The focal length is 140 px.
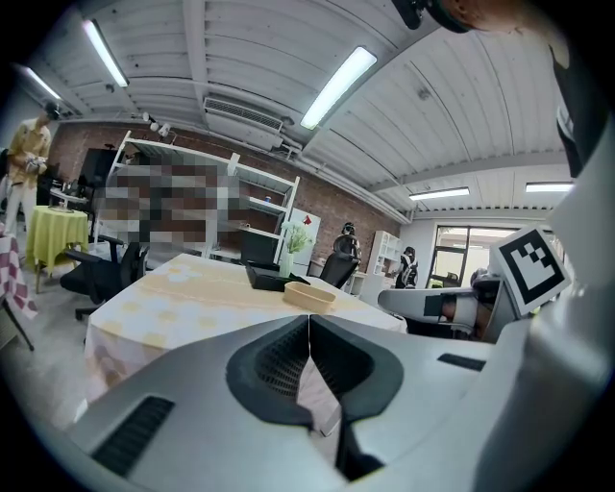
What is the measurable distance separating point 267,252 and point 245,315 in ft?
5.388

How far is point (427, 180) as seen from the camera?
6.758 ft

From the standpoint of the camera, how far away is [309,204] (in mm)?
2982

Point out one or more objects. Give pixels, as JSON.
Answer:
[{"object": "container", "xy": [309, 295]}]

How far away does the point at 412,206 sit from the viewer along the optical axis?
3.592 metres

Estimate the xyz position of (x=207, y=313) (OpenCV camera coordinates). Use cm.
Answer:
(-20.3, 13.8, 24.2)

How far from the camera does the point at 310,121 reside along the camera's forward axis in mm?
1488

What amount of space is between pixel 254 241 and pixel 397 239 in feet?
12.568

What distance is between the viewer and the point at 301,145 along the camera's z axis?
7.591ft

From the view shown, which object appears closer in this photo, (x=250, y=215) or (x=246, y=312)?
(x=246, y=312)

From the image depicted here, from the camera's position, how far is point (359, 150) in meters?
2.237

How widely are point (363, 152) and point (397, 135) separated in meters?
0.693

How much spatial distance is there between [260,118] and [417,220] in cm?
471.3

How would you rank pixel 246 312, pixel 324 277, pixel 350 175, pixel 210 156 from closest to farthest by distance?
1. pixel 246 312
2. pixel 324 277
3. pixel 210 156
4. pixel 350 175

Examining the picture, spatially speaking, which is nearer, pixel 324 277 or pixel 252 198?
pixel 324 277

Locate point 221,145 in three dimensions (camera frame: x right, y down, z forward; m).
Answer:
(-1.617, -1.874, 2.157)

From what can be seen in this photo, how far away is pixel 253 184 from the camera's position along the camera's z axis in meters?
2.454

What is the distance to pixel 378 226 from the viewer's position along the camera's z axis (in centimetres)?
384.0
